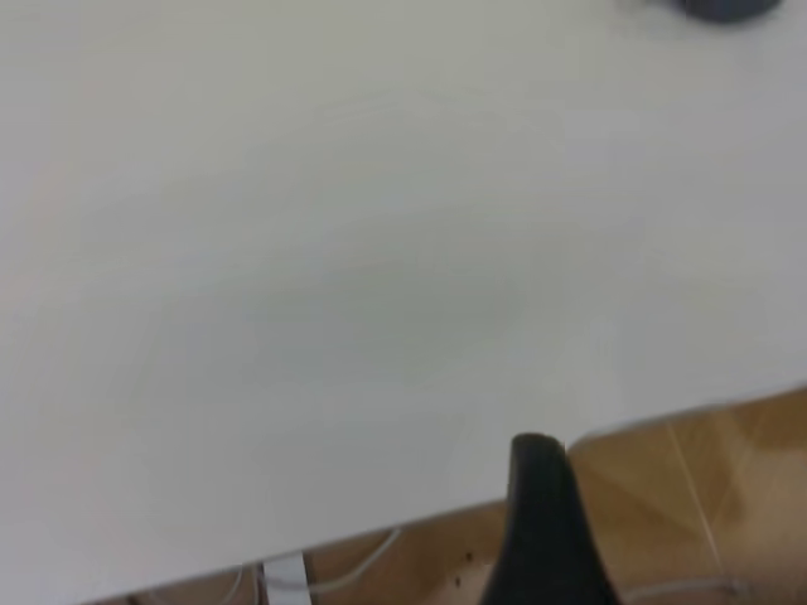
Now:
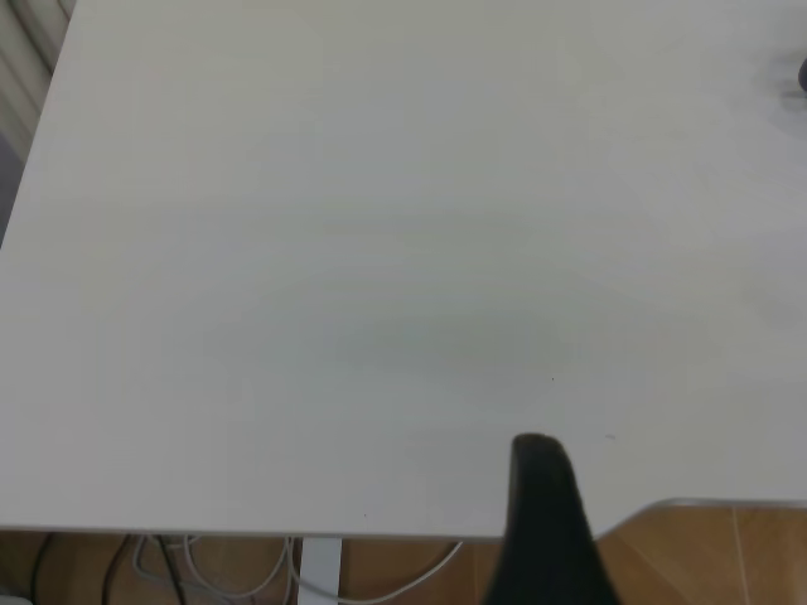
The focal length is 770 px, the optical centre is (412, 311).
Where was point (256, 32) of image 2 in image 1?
[63, 50]
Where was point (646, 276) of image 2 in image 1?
[519, 224]
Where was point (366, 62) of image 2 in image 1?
[189, 60]
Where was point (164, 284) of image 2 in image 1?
[27, 344]
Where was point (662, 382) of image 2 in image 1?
[556, 325]
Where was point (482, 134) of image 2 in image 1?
[327, 112]
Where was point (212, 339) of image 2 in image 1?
[94, 391]
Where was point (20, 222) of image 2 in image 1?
out of view
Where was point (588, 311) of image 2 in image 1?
[472, 272]
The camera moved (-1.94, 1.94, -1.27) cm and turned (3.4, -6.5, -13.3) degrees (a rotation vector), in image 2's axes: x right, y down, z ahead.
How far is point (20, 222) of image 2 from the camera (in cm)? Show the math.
In image 1: out of view, so can't triangulate
Depth ≈ 56.6 cm
